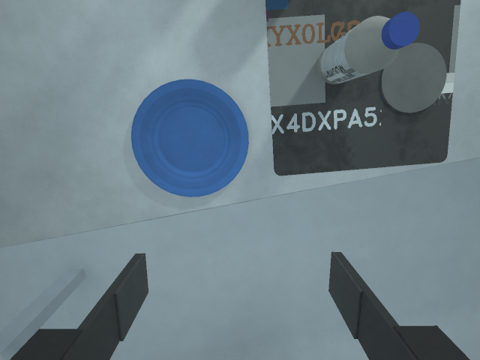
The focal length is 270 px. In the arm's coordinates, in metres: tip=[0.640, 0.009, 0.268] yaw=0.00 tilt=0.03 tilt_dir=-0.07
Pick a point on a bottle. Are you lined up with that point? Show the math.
Bottle: at (367, 47)
Going straight down, the gripper lands at: (231, 166)
Offset right in the image ≈ 0.147 m
Offset up in the image ≈ 0.148 m
Image right, in the arm's axes = (cos(yaw), sin(yaw)) = (cos(0.00), sin(0.00)) = (1.000, 0.000)
Image up, in the arm's axes = (-sin(yaw), cos(yaw)) = (0.000, 1.000)
Move = offset right · image right + offset up · image up = 0.147 · (1.000, 0.000) + 0.148 · (0.000, 1.000) = (0.147, 0.148) m
New position = tip + move = (0.640, 0.009) + (0.147, 0.148) = (0.787, 0.157) m
Distance to move = √(0.147² + 0.148²) = 0.209 m
Lined up (within 0.02 m)? 0.209 ≥ 0.02, so no
